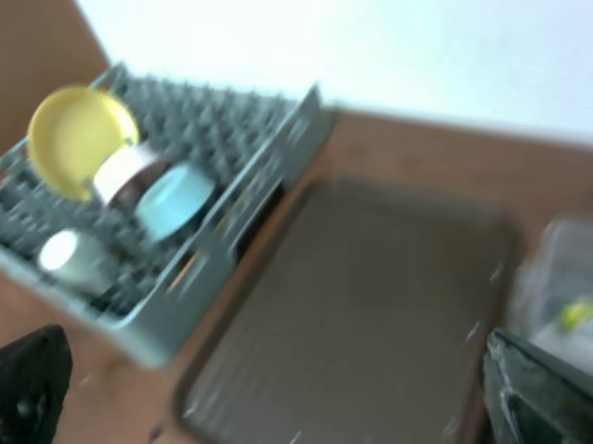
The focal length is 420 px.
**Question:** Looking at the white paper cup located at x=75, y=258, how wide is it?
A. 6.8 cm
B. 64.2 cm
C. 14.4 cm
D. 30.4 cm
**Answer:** A

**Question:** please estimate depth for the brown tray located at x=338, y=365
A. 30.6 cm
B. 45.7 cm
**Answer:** B

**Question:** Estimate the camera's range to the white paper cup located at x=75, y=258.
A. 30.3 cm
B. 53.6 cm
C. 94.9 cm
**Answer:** B

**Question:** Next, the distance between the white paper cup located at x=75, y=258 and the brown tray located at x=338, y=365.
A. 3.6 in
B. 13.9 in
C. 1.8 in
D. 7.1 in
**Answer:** B

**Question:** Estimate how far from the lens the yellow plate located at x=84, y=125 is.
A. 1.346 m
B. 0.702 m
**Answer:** B

